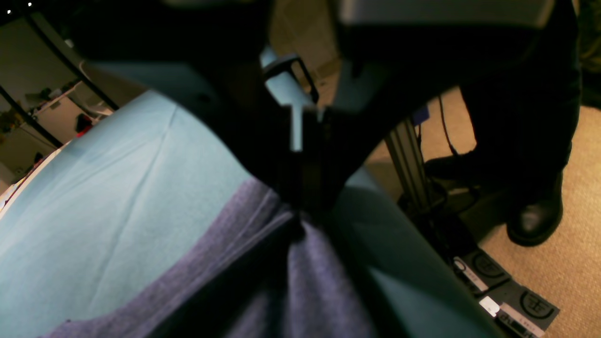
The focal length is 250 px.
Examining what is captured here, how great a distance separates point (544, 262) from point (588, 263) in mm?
98

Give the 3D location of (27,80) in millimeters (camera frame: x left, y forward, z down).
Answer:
(3610, 3226, -1171)

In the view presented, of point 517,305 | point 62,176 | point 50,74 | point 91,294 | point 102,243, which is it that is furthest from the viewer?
point 50,74

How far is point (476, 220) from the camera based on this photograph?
0.772m

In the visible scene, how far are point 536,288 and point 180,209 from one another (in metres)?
0.847

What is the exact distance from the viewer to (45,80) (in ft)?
11.064

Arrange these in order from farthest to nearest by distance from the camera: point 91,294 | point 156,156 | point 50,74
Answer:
point 50,74 > point 156,156 > point 91,294

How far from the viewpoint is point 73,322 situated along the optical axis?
0.432 ft

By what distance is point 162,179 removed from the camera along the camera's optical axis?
9.27 inches

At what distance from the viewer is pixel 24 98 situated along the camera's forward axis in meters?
3.201

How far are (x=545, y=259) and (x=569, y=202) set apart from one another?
20.2 centimetres

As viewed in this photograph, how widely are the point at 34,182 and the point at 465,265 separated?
108.7 centimetres

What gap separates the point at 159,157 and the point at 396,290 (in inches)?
11.14

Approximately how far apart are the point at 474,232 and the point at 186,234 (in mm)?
874

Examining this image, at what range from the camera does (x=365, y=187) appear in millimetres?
119

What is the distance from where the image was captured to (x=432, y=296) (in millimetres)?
78

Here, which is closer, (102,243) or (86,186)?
(102,243)

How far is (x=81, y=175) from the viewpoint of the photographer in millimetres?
388

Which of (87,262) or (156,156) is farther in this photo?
(156,156)

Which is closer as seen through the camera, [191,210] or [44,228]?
[191,210]

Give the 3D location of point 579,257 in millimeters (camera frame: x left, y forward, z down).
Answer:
(-707, 623, 226)

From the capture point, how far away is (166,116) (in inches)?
16.17

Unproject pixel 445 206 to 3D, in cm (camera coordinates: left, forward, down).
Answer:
(-44.9, 79.4, 11.6)
